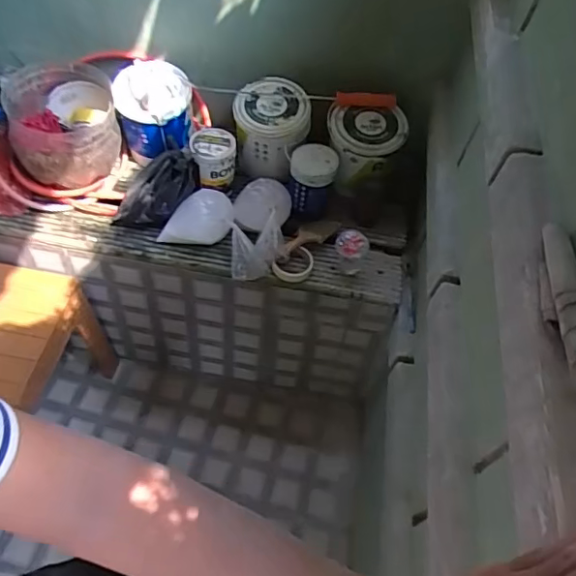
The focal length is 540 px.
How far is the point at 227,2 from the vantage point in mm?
1180

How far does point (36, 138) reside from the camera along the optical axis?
114.1 centimetres

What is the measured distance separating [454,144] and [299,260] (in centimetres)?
42.0

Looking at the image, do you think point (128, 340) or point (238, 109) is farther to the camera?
point (128, 340)

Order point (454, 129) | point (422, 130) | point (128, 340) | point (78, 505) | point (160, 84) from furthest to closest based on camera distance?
point (128, 340) > point (422, 130) > point (160, 84) > point (454, 129) > point (78, 505)

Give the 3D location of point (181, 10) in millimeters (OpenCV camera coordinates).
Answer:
(-241, -629, 1206)

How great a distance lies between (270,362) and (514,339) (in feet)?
3.397

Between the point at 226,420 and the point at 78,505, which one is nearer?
the point at 78,505

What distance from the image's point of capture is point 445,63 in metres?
1.144

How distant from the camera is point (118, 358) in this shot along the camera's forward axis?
163.0 centimetres

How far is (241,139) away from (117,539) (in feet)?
3.543

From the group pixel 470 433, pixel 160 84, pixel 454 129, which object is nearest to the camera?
pixel 470 433

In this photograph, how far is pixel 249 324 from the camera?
141.4 cm

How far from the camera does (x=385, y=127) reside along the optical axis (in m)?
1.249

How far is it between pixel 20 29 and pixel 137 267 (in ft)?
2.179

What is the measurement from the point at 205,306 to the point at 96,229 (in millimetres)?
320

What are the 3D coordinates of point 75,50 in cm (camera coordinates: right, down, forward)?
(-53.4, -59.8, 134.1)

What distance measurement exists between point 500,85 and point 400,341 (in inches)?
22.06

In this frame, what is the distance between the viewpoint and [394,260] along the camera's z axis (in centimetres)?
132.3

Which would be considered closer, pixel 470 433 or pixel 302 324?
pixel 470 433

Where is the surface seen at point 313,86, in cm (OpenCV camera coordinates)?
(6.0, -48.0, 128.0)

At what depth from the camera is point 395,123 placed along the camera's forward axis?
1243 millimetres

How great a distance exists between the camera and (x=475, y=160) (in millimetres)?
1004
